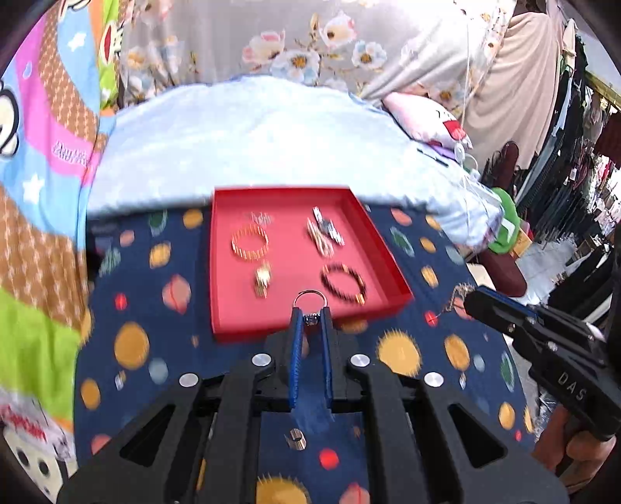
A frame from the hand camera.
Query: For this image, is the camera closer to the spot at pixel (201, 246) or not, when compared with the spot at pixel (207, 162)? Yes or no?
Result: yes
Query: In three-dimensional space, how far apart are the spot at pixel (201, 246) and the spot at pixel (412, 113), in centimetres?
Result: 99.8 centimeters
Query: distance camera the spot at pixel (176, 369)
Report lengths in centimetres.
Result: 21.1 centimeters
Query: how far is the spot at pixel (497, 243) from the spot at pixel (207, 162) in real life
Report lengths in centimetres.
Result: 134.8 centimeters
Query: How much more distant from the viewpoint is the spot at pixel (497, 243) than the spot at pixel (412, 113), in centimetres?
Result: 14.9 centimeters
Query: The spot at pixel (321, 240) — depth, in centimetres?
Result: 37.3 centimeters
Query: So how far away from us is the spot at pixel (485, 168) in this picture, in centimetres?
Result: 93.9 centimeters
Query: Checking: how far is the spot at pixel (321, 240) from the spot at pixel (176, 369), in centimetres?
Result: 27.5 centimeters
